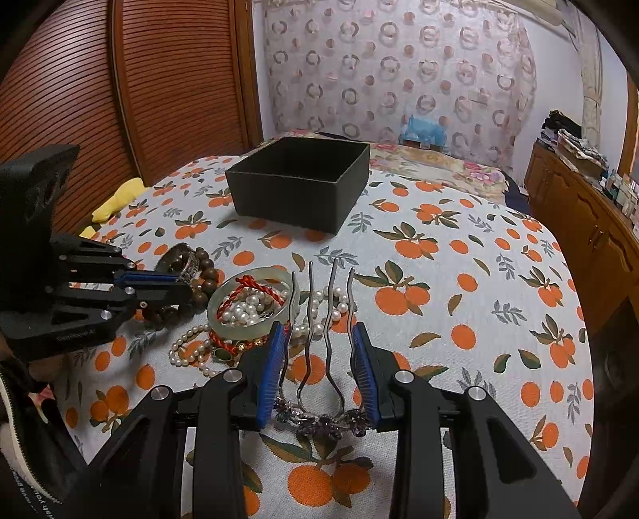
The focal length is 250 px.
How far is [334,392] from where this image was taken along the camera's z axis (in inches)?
5.40

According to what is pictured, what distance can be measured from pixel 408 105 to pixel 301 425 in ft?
7.102

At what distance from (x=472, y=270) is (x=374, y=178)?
19.2 cm

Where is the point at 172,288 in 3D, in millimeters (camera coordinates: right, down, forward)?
(-103, 13, 152)

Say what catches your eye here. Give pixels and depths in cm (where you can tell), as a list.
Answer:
- slatted wooden door (160, 80)
- yellow cloth (116, 200): 51.4 cm
- hair comb (330, 304): 18.2 cm

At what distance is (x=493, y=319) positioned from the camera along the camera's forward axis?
0.161 metres

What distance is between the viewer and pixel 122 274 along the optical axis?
13.5 centimetres

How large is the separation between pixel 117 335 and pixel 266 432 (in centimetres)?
16.4

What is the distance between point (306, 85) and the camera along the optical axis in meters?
1.725

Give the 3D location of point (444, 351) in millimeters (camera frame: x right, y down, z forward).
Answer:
(88, 57, 149)

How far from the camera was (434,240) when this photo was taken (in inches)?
9.01

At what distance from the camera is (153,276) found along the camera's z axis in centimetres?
15.0

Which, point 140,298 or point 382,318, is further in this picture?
point 382,318

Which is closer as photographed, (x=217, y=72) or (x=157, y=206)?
(x=157, y=206)

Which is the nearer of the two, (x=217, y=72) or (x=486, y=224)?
(x=486, y=224)

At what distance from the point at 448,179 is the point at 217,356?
1.191m

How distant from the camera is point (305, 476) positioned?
10.0cm

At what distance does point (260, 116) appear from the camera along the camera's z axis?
1987 millimetres
